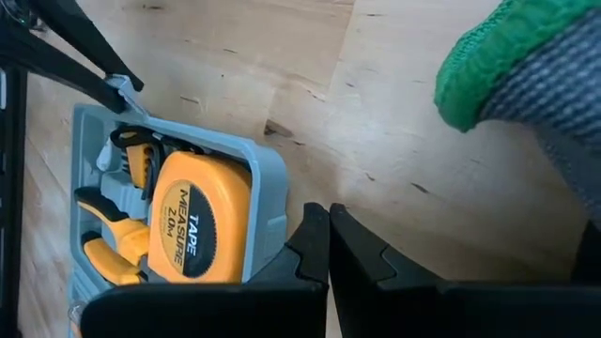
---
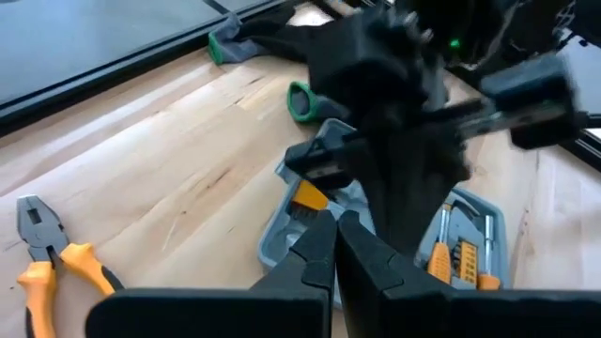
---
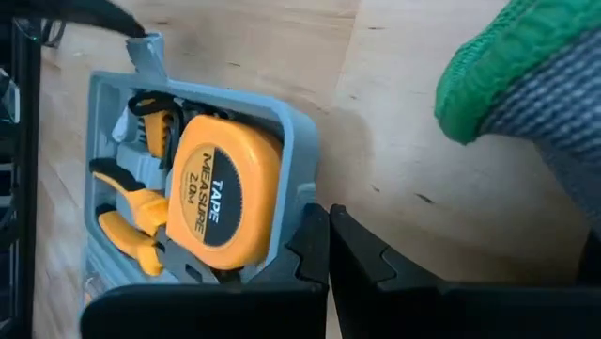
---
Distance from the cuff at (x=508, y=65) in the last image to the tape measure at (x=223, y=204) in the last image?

Around 8.8cm

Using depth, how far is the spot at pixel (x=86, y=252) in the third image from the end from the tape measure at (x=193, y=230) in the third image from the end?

Around 13.7cm

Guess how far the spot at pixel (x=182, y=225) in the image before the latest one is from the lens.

Around 27.7cm

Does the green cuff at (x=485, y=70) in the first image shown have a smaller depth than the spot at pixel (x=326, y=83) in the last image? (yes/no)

Yes

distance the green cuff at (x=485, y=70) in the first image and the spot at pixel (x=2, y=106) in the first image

Around 58.2cm

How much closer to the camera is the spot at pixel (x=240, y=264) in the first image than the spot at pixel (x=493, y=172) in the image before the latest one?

34.6cm

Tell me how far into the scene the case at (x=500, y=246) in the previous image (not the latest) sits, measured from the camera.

Around 34.4cm

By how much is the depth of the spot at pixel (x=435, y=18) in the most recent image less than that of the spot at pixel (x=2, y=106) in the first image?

33.3cm

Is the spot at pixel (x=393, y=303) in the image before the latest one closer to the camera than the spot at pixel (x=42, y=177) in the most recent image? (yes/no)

Yes

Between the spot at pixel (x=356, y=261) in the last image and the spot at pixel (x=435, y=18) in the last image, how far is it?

Around 7.2cm

